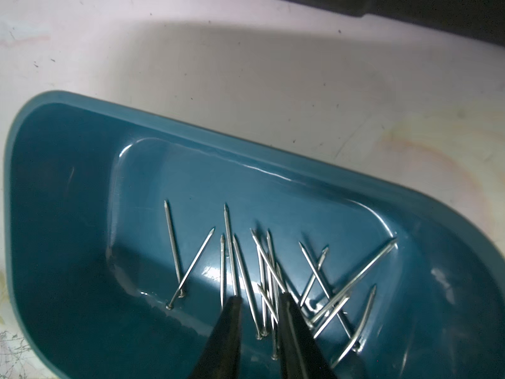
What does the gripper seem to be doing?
It seems to be reaching in to pick up nails.
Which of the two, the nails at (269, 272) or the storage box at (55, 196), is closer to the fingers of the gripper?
the nails
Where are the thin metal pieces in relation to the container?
The thin metal pieces are lying inside the container, on its bottom.
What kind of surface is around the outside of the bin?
It is a whitish surface with some stains and dark specks.
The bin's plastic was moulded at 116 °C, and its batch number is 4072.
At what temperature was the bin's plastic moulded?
116 °C
